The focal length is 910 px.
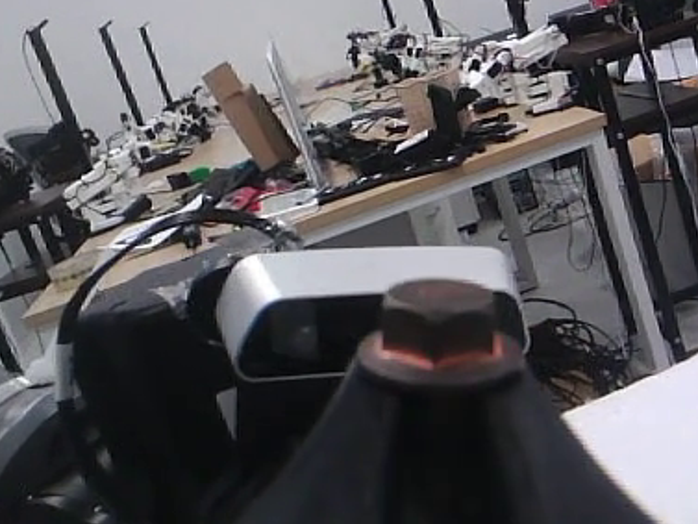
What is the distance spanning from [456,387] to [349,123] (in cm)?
245.9

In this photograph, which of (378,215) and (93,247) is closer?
(378,215)

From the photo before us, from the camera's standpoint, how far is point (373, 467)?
9.1 cm

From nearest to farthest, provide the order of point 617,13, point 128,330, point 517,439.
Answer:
point 517,439 → point 128,330 → point 617,13

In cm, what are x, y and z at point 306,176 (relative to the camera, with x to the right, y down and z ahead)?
(-9.9, -19.7, 210.6)

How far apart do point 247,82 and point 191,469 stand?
2074 mm

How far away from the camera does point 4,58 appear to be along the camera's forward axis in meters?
4.501

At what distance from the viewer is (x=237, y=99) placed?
223.4cm

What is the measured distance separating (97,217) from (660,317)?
1488 mm

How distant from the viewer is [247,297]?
21.7 centimetres

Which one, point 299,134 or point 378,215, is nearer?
point 378,215

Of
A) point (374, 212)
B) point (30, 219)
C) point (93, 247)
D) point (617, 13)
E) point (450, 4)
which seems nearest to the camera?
point (374, 212)

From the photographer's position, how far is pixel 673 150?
2298 mm

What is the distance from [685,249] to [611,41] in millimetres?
706

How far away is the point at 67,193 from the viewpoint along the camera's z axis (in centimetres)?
259.2

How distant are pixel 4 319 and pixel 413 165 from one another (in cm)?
140.7

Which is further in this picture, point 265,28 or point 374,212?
point 265,28

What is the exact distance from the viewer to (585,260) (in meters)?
2.980

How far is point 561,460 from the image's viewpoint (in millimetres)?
90

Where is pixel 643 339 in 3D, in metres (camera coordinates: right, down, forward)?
(0.675, 0.180, 2.059)

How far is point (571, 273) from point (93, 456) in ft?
9.026

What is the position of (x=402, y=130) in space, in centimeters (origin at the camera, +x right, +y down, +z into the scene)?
(13.1, -32.3, 221.0)

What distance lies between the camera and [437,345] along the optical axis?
10.6 cm
